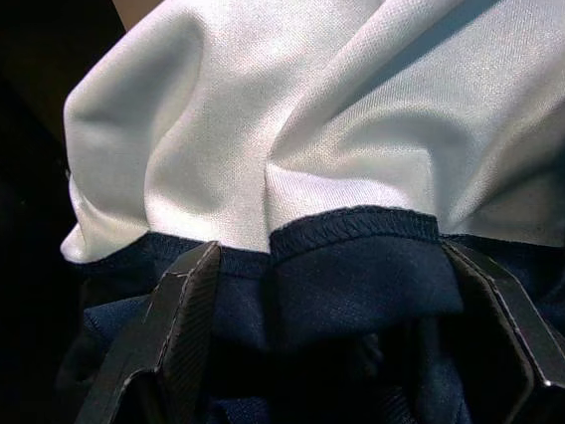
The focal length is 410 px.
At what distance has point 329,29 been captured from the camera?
100 mm

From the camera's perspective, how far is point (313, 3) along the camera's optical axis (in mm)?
100

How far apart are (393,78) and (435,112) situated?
0.01 metres

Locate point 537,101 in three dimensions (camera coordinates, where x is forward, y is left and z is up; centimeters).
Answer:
(9.3, -5.9, 2.6)

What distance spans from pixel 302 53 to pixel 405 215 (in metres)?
0.05

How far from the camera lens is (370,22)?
9.0 centimetres

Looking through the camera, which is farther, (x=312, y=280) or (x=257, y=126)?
(x=257, y=126)

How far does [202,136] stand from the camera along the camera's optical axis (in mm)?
112

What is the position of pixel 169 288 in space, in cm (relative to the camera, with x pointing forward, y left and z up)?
(8.4, 2.3, -1.6)

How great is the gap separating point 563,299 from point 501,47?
61 millimetres

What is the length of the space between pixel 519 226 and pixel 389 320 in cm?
4.7

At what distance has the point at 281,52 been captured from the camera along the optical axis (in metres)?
0.10

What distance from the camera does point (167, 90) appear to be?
11.5cm

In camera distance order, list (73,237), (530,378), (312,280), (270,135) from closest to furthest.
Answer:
(530,378) < (312,280) < (270,135) < (73,237)

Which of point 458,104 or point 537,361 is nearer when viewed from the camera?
point 537,361

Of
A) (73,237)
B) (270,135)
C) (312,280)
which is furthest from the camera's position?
(73,237)

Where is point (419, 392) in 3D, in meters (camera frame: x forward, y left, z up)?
(0.094, -0.031, -0.042)

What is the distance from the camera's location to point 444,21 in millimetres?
91

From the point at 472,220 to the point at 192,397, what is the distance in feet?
0.27

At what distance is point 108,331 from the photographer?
12.0cm

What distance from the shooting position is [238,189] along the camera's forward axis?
0.374ft

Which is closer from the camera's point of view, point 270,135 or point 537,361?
point 537,361

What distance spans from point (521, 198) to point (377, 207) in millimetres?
41
